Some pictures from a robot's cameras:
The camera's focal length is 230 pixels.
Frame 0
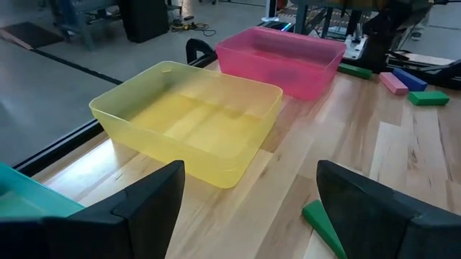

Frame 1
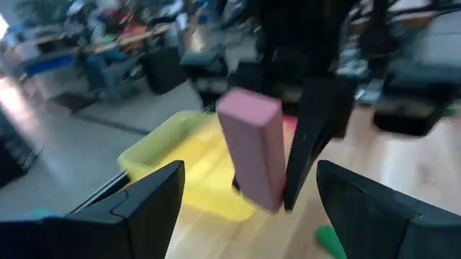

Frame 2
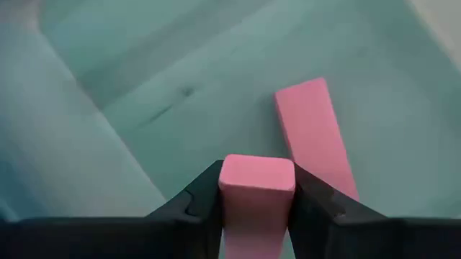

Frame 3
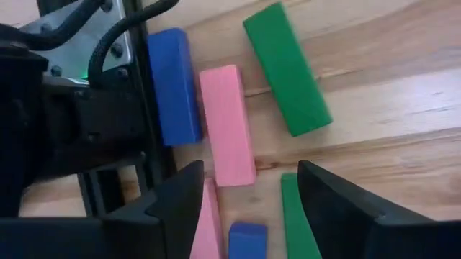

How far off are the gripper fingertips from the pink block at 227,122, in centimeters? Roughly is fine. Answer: About 6 cm.
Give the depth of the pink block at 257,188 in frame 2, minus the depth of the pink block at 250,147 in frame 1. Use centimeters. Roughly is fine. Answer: -3 cm.
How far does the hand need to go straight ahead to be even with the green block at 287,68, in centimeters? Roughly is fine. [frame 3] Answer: About 5 cm.
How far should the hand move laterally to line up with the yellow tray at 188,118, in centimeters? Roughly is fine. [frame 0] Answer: 9 cm left.
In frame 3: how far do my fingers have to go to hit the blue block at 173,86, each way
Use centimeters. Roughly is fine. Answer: 5 cm left / 3 cm up / 7 cm forward.
